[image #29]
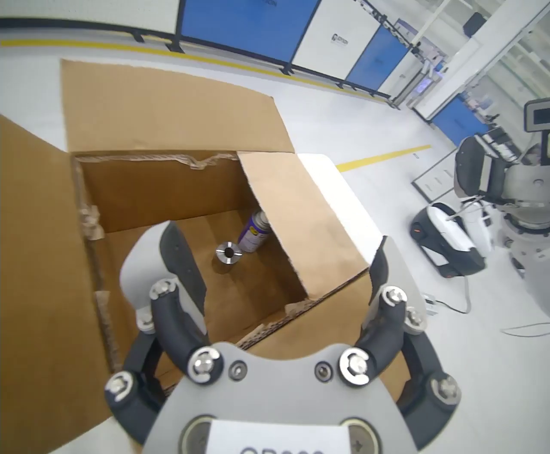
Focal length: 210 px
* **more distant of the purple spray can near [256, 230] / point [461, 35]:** point [461, 35]
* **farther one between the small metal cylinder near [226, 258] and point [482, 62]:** point [482, 62]
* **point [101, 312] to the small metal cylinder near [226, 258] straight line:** 7.4 inches
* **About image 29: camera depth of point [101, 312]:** 5.9 inches
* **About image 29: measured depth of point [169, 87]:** 10.4 inches
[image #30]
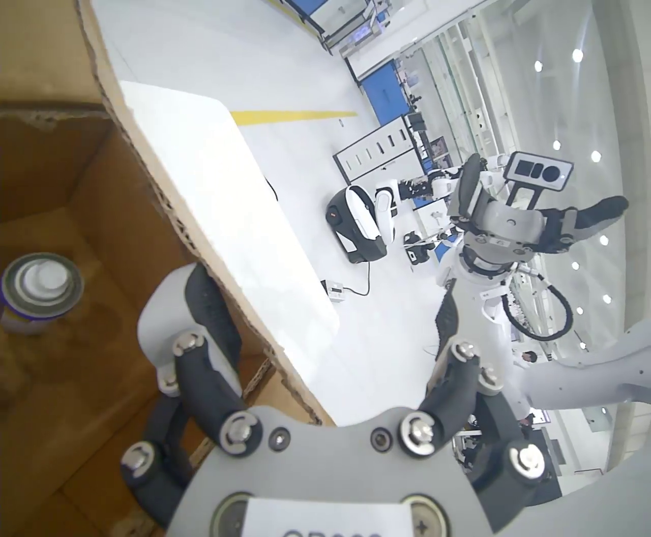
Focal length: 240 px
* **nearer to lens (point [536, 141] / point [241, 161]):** point [241, 161]
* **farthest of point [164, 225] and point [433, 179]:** point [433, 179]
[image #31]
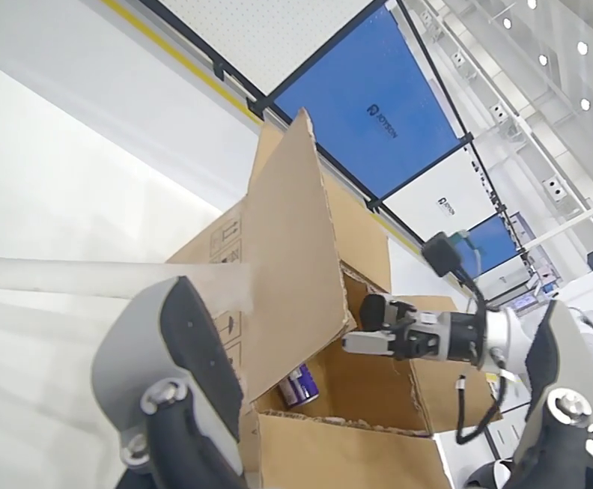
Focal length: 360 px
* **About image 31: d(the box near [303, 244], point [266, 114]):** 92.6 inches
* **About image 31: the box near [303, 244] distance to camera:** 10.3 inches
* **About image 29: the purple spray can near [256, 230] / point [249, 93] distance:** 9.2 inches
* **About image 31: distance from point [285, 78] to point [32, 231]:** 85.1 inches
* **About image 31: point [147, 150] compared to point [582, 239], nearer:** point [147, 150]
